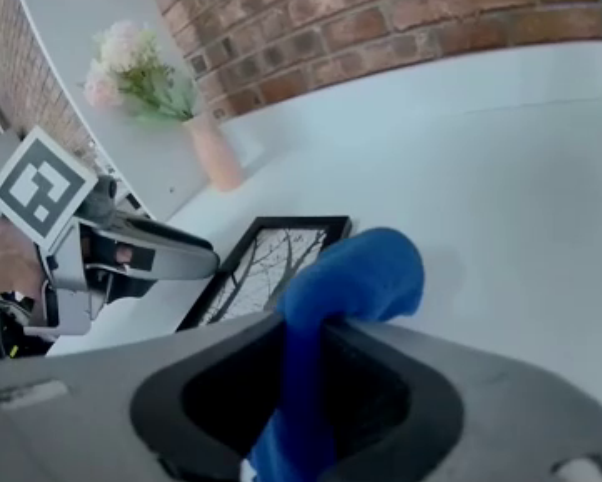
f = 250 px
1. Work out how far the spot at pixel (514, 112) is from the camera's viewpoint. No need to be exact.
The photo places the spot at pixel (514, 112) at a depth of 247 mm.
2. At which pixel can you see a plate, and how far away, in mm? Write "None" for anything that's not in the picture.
None
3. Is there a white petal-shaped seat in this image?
no
